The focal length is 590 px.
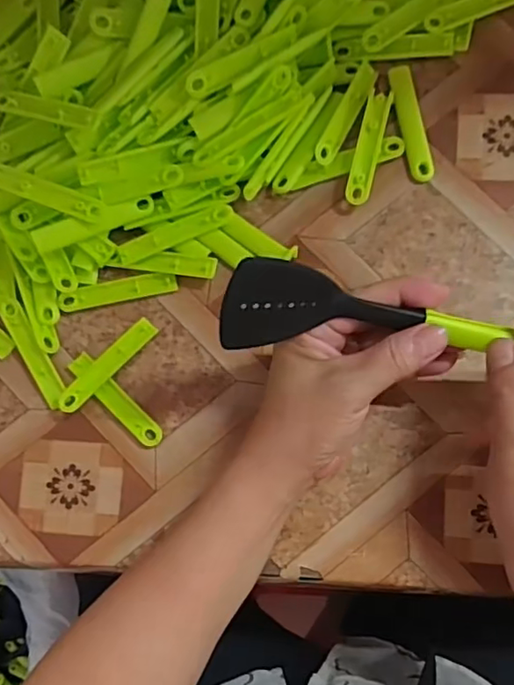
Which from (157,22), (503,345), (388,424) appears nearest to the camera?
(503,345)

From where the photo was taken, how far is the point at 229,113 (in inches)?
15.19

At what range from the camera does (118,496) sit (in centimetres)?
35.8

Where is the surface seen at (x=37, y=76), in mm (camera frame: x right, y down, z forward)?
(-134, -159, 395)

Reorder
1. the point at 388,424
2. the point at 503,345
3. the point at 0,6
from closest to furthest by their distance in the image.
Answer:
1. the point at 503,345
2. the point at 388,424
3. the point at 0,6

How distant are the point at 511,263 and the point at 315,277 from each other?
0.155 m

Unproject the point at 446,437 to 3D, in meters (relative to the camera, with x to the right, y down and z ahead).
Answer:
(0.115, 0.058, 0.346)

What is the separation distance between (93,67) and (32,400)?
8.38 inches

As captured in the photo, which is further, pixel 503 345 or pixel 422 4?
pixel 422 4

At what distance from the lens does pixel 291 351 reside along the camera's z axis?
1.005 ft

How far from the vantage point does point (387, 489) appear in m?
0.344

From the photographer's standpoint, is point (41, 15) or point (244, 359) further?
point (41, 15)

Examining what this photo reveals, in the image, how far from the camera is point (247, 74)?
0.382 m

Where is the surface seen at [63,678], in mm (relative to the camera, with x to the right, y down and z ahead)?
(-98, 169, 275)

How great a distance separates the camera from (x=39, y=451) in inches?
14.57

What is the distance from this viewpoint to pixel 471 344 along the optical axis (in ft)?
0.998

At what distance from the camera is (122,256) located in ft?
1.270

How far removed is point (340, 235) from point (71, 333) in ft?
0.603

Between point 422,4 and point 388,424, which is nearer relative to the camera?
point 388,424

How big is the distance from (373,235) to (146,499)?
220 mm

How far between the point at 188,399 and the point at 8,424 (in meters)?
0.117

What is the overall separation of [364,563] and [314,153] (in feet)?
0.849

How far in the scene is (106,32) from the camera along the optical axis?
40.2cm
